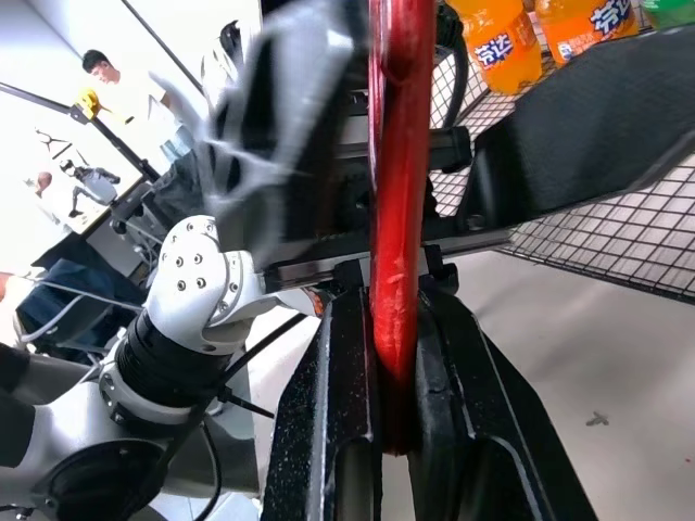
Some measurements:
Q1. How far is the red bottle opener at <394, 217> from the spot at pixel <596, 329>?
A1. Approx. 7.7 inches

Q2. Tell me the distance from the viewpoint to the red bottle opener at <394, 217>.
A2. Approx. 2.4 inches

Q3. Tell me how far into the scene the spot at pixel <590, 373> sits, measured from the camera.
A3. Approx. 7.8 inches

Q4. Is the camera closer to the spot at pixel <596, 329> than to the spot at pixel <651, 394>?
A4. No

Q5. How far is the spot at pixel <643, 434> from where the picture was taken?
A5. Approx. 6.6 inches

